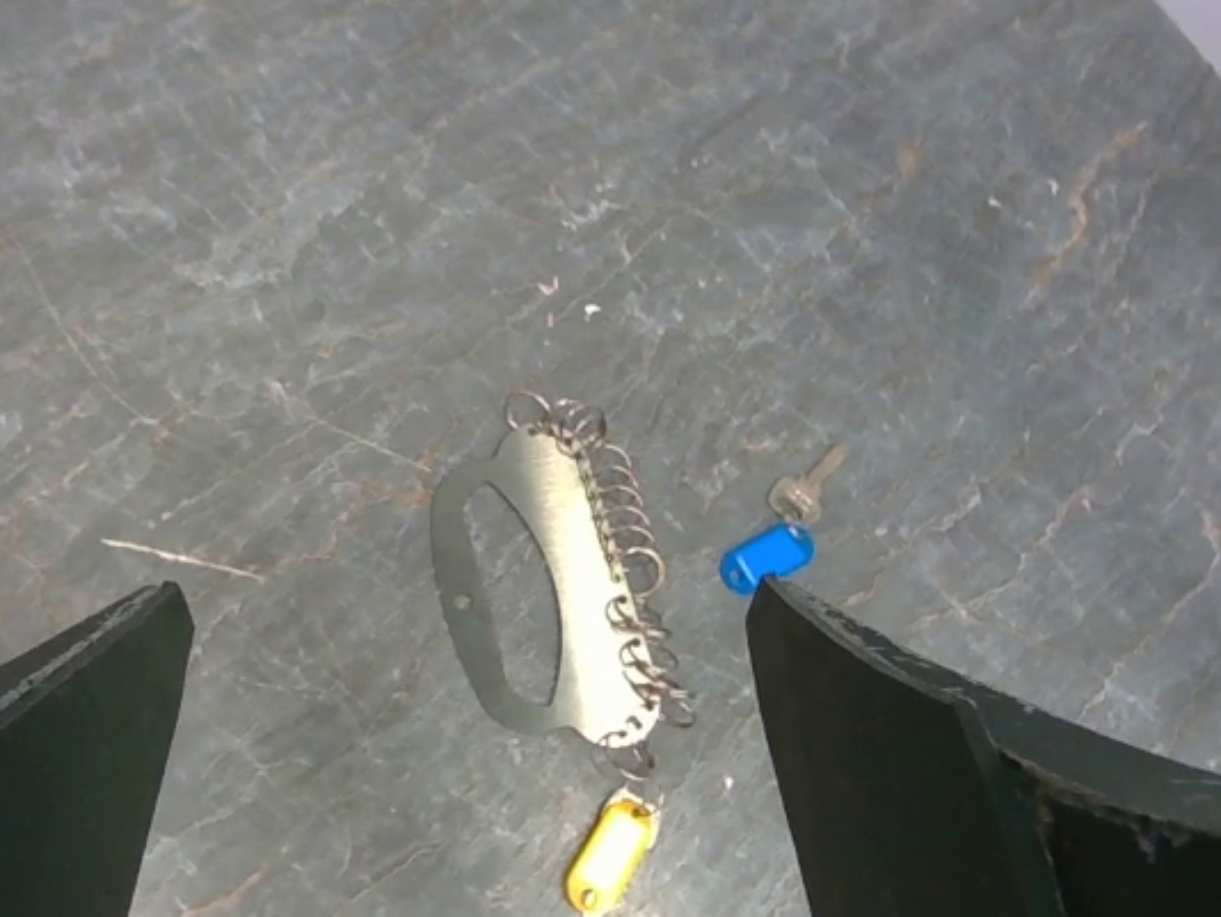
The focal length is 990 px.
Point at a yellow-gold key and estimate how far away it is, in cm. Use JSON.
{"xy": [623, 835], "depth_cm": 40.5}
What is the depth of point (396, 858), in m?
0.392
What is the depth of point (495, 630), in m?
0.432
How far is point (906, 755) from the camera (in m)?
0.097
